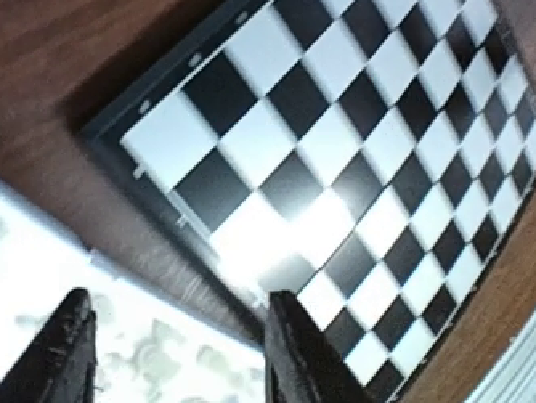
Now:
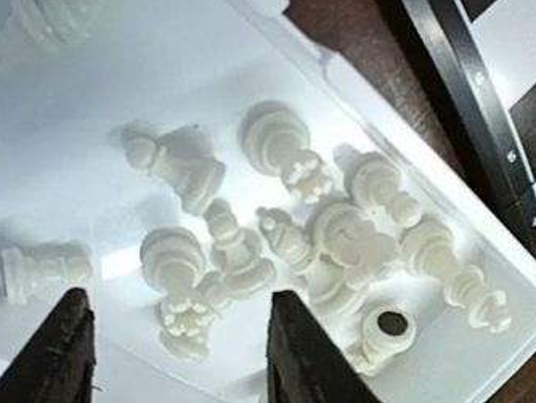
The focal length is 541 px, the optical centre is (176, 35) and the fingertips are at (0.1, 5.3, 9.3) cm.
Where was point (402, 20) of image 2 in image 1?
[172, 235]
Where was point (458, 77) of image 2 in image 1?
[208, 266]
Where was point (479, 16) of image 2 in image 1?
[216, 231]
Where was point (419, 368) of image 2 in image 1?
out of view
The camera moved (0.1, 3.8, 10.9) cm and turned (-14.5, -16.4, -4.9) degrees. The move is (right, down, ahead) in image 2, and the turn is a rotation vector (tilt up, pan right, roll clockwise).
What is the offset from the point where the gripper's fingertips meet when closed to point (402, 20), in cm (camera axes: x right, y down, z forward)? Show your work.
In image 1: (172, 235)
Lens distortion: too large to triangulate
Estimated depth ≈ 14.4 cm
Right of the camera ≈ 6.4 cm
Down from the camera ≈ -0.4 cm
Offset = (right, down, depth) − fingertips = (6.4, -0.4, 14.4) − (0.1, 5.3, 9.3) = (6.3, -5.7, 5.1) cm
Between the fingers? no
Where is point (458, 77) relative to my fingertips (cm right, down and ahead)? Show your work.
In image 1: (208, 266)
Lens distortion: too large to triangulate
Estimated depth ≈ 13.4 cm
Right of the camera ≈ 7.7 cm
Down from the camera ≈ 1.2 cm
Offset = (right, down, depth) − fingertips = (7.7, 1.2, 13.4) − (0.1, 5.3, 9.3) = (7.6, -4.1, 4.1) cm
Between the fingers? no
